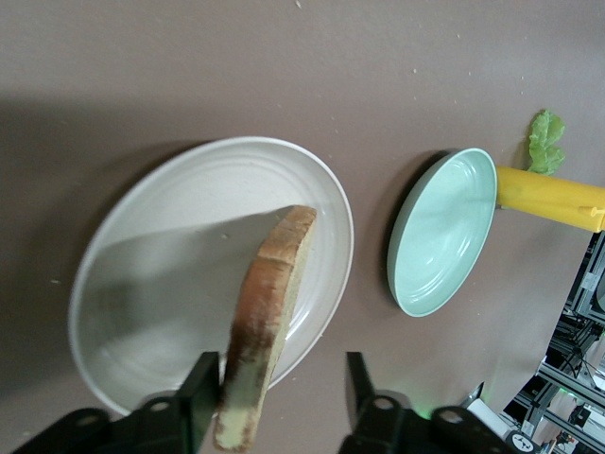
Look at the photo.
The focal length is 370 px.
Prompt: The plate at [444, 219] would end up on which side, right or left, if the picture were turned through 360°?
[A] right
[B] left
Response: A

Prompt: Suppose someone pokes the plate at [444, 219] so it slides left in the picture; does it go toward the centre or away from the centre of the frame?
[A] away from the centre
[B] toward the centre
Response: B

